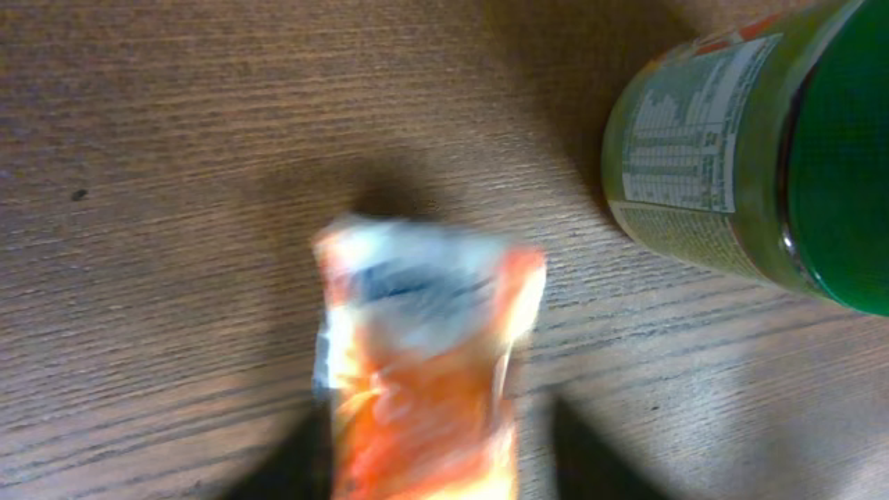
(1) Suppose the arm on whichever side of the frame is closer handles the green ribbed lid. Is that the left-side arm?
Solution: no
(2) Taking x to grow rightward, would the offset dx = x_centre - x_object for the green ribbed lid be negative or positive?
Solution: negative
